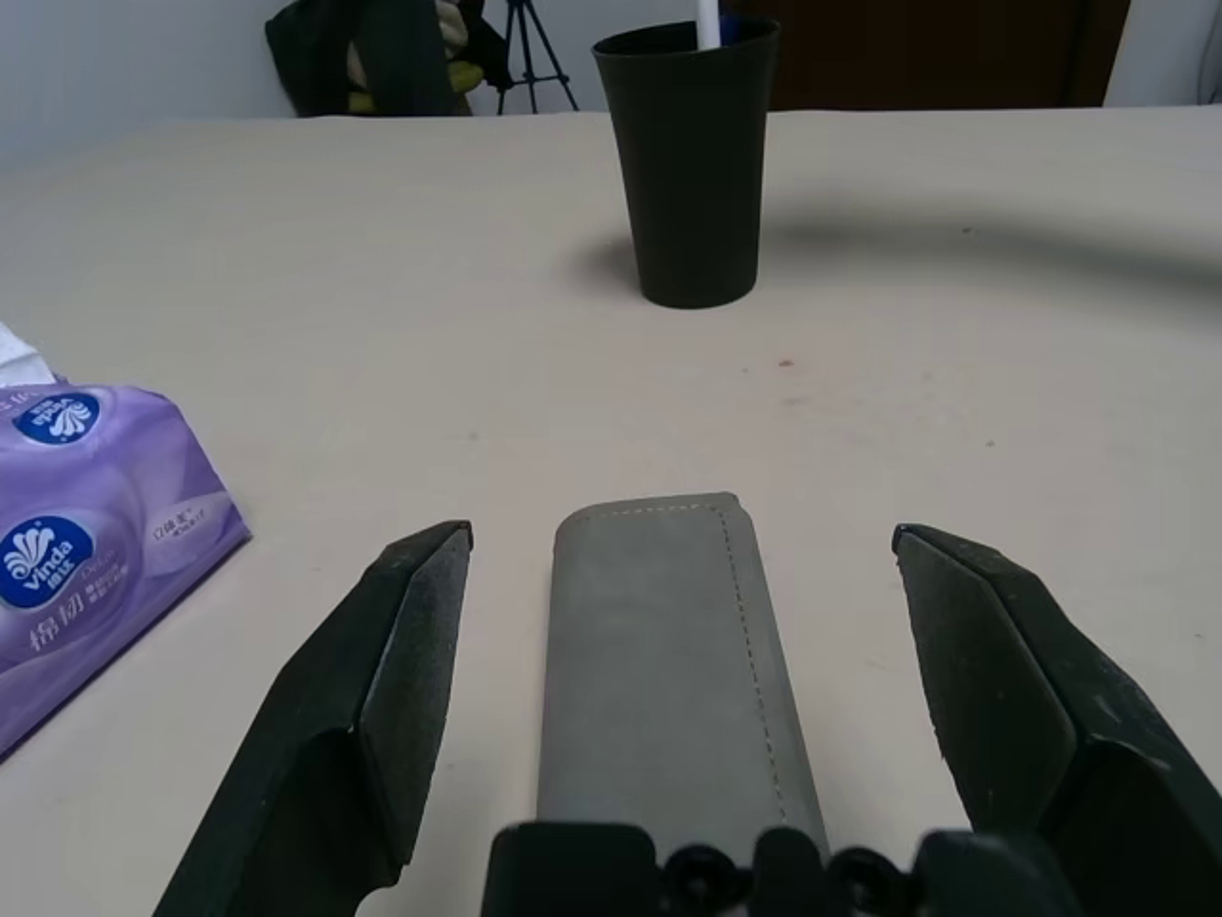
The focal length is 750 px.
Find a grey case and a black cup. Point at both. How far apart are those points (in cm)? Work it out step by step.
Grey case: at (673, 734), depth ~ 16.0 cm
Black cup: at (690, 109), depth ~ 30.9 cm
Offset across the image ~ 20.4 cm
Depth offset = 30.9 - 16.0 = 14.9 cm
Distance = sqrt(offset across the image**2 + depth offset**2) = sqrt(20.4**2 + 14.9**2) = 25.3 cm
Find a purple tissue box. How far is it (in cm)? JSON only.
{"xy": [121, 516], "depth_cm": 22.3}
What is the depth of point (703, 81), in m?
0.301
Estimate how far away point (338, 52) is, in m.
1.533
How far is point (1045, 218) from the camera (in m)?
0.409
